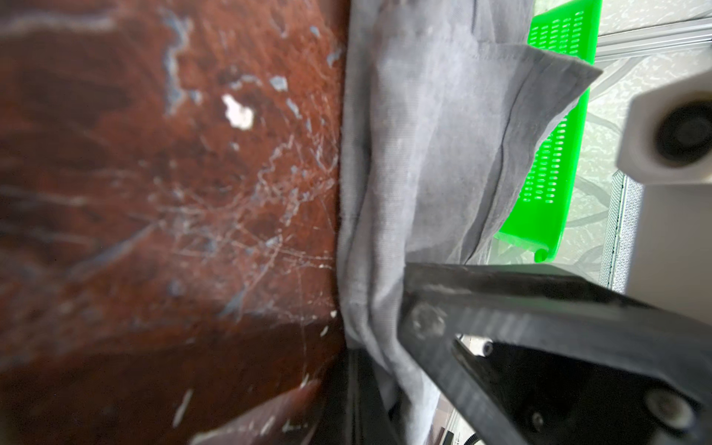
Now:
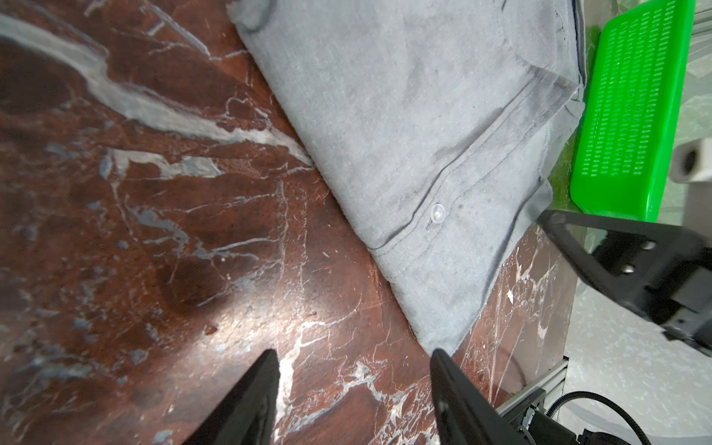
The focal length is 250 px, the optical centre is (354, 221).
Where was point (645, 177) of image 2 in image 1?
[557, 207]
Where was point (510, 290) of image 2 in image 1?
hidden
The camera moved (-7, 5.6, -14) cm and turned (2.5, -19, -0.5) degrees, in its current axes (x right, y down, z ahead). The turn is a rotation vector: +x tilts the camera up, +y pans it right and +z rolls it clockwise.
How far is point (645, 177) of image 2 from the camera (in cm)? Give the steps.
Match in image 1: (557, 207)
Lens distortion: small
Corrected for the turn = (557, 207) rotated by (-2.5, 19, 0.5) degrees = (755, 217)
Disparity in x = 755 - 645 = 110 px
Pixels from centre = 755 - 354 = 401 px
Depth = (focal length * move right - pixels from centre * move ahead) / disparity = (250 * (-7) - 401 * (-14)) / 110 = (-1750 - (-5614)) / 110 = 3864 / 110 = 35.1 cm
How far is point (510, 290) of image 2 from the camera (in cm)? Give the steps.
Match in image 1: hidden, so can't triangulate
Depth: about 33.2 cm
